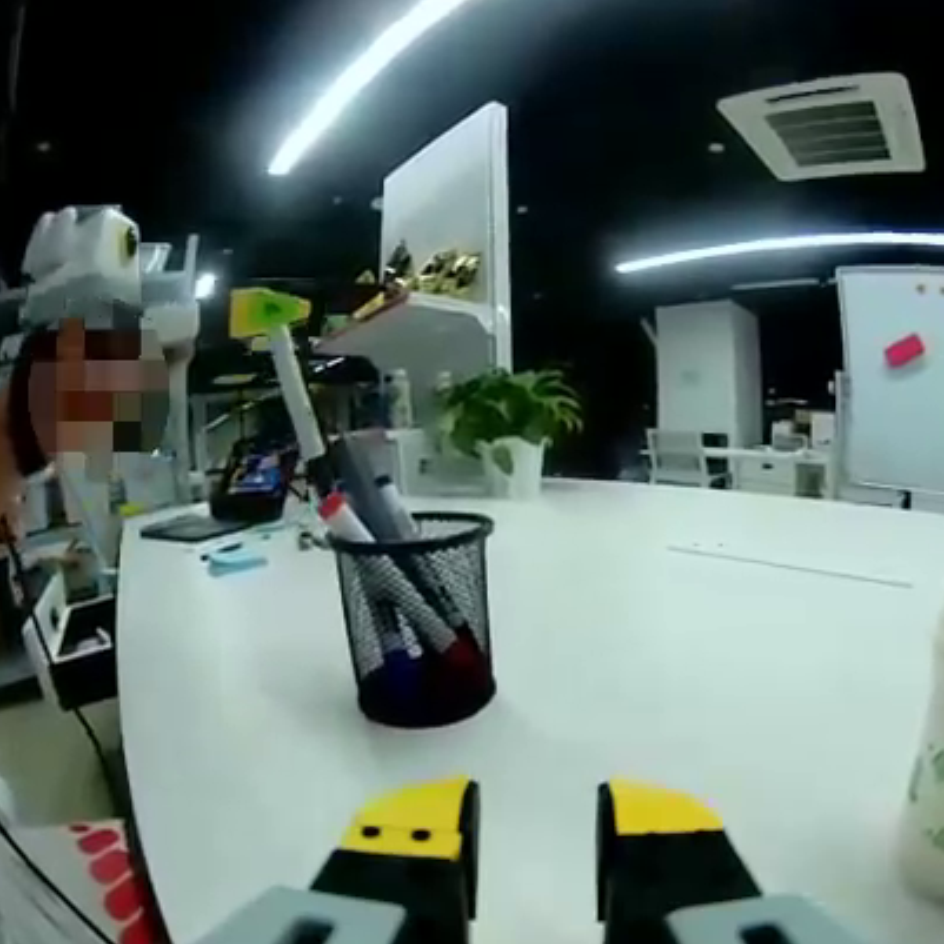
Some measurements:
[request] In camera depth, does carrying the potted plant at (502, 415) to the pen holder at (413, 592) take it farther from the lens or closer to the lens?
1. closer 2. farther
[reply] 1. closer
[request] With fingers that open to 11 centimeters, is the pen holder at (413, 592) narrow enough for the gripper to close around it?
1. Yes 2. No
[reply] 1. Yes
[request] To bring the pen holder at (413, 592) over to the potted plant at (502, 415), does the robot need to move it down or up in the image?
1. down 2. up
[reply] 2. up
